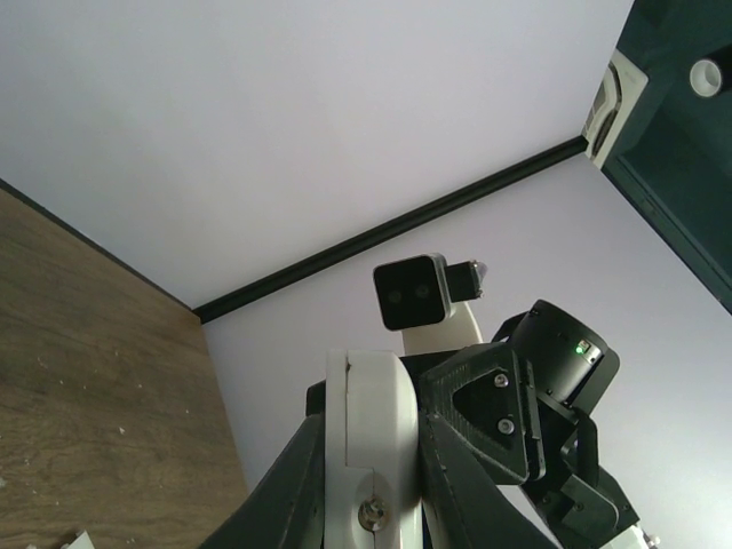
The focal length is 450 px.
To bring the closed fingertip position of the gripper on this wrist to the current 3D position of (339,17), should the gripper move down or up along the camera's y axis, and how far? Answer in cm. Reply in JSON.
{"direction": "up", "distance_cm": 35.8}

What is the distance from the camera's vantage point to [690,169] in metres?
2.785

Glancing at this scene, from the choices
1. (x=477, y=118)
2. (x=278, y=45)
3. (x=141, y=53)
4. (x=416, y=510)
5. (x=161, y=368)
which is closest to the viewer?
(x=416, y=510)

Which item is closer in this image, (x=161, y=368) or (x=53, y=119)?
(x=53, y=119)

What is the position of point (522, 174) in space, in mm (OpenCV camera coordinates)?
(338, -232, 998)

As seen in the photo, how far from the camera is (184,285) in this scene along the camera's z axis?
0.872 m

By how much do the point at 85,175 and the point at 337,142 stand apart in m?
0.364

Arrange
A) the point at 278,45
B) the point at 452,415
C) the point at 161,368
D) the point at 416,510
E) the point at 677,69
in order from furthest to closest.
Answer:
the point at 677,69, the point at 161,368, the point at 278,45, the point at 452,415, the point at 416,510

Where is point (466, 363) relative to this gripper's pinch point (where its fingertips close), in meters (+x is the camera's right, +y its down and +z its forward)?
(0.041, 0.002, 0.099)

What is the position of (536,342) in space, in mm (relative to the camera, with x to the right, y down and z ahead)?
(112, 43, 301)

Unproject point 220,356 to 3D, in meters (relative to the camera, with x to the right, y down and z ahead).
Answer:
(-0.312, 0.161, 0.926)

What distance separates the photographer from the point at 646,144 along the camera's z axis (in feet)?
9.505

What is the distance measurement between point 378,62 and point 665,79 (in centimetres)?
244.7

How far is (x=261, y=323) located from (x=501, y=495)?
0.926 m

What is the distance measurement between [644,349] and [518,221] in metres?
0.349

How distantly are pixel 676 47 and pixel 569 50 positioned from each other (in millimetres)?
2127

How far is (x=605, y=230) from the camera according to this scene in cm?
93.6

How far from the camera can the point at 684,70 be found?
2343 millimetres

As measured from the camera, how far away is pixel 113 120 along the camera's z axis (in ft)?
1.771

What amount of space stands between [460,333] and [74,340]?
458 mm

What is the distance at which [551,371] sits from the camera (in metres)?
0.293

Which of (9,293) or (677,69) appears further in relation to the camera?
(677,69)

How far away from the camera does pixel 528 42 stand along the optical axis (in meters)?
0.719

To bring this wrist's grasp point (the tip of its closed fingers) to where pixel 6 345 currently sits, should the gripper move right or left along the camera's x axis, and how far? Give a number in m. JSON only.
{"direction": "left", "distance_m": 0.337}

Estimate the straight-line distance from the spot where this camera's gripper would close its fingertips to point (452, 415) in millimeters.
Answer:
87

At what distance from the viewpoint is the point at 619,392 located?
79.9cm

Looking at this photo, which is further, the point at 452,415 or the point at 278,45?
the point at 278,45
